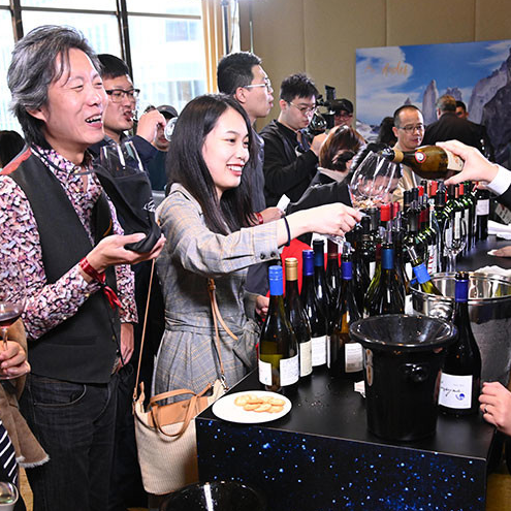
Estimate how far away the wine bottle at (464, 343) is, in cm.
153.9
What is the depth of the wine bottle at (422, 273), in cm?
205.7
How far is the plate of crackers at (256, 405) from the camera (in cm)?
160.0
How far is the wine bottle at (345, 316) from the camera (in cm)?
181.2
